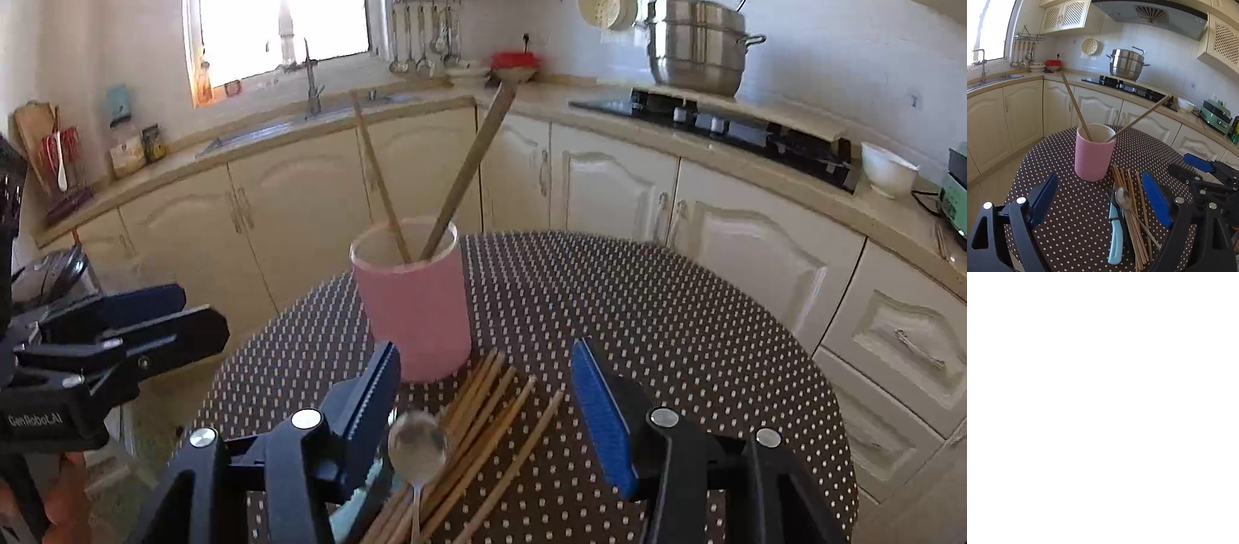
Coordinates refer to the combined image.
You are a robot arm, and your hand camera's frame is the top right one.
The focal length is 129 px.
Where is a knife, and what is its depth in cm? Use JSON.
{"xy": [1116, 234], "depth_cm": 18.2}
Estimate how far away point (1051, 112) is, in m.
1.208
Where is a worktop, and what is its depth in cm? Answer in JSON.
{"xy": [1061, 209], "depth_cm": 20.7}
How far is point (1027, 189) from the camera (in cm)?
22.4
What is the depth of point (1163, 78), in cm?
106.1
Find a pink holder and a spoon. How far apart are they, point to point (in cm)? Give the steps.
Pink holder: pixel (1093, 151), depth ≈ 24.0 cm
Spoon: pixel (1124, 199), depth ≈ 24.7 cm
Gap across the image ≈ 12.1 cm
Depth gap = 24.7 − 24.0 = 0.7 cm
Distance = √(gap across the image² + depth gap²) = √(12.1² + 0.7²) = 12.1 cm
